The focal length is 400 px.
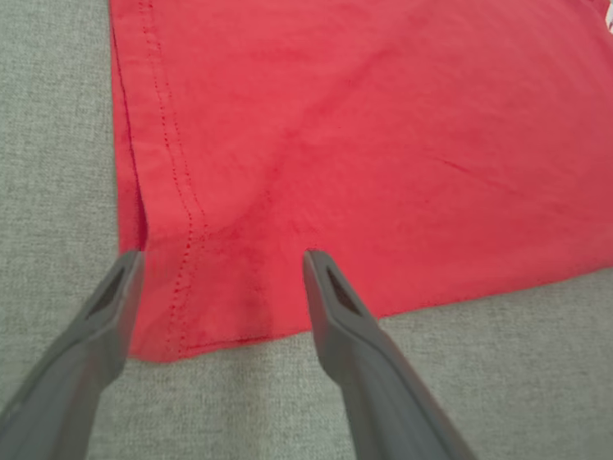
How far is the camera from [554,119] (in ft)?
0.785

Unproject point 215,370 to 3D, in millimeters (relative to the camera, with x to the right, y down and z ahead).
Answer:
(-27, 42, 117)

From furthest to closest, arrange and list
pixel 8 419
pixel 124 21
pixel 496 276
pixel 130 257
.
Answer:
pixel 496 276
pixel 124 21
pixel 130 257
pixel 8 419

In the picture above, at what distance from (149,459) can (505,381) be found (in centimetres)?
12.8

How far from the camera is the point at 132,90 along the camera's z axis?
137mm

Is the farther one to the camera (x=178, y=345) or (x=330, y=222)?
(x=330, y=222)

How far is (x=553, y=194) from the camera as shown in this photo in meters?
0.211

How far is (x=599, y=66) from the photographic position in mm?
302

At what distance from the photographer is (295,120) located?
166 mm

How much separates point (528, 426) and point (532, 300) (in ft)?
0.157

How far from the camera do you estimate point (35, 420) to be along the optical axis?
5.4 cm

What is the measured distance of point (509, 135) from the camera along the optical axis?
0.218 m

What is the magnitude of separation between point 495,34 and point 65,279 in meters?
0.274

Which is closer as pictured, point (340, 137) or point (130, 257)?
point (130, 257)

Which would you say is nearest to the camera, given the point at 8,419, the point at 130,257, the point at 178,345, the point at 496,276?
the point at 8,419

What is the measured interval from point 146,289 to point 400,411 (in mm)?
76

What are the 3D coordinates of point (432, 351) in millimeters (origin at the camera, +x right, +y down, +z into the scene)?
(43, 43, 153)

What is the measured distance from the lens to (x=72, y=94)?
0.129m

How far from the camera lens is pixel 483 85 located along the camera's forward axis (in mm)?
229

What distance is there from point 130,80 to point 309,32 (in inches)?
3.72

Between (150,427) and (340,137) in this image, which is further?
(340,137)

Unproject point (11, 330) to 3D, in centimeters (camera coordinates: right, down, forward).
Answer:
(-8.1, 2.8, 9.6)

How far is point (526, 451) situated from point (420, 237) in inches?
3.25
